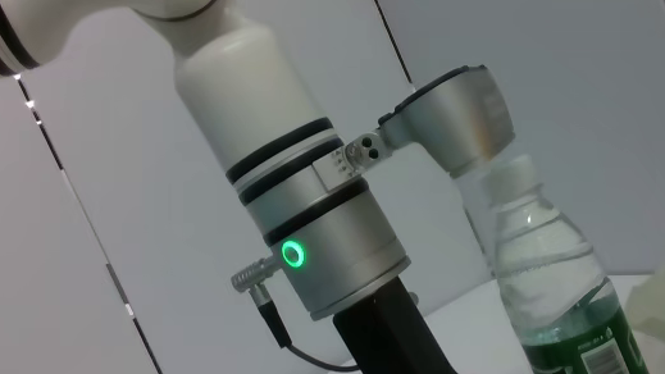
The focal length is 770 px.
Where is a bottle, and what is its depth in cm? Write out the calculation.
Location: (560, 299)
Endpoints: (517, 336), (616, 297)
Apparent size = √((616 - 517)² + (336 - 297)²) = 106 px
Actual size ≈ 5.7 cm
Depth = focal length × actual size / apparent size = 770 × 5.7 / 106 = 41.4 cm
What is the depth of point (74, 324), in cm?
78.1
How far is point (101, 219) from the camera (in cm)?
80.1
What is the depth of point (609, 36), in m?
0.648
